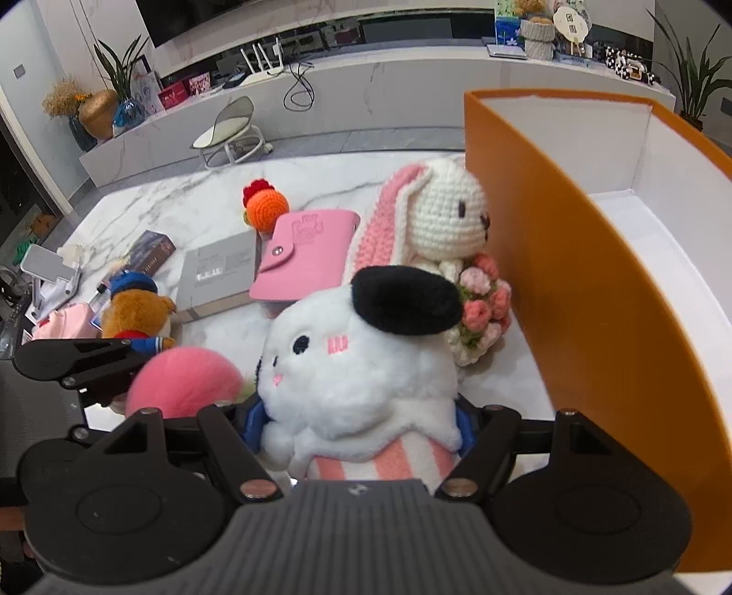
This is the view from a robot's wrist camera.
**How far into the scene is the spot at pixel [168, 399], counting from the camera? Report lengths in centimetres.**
Depth: 16.2 centimetres.

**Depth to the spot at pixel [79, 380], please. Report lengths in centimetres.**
That's 13.9 centimetres.

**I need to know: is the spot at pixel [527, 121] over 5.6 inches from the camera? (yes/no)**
yes

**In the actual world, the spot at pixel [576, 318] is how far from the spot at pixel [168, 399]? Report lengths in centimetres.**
It comes to 21.5 centimetres.

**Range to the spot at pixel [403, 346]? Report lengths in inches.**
Around 3.8 inches.

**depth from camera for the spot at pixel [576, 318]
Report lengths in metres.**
Close to 0.144 metres.

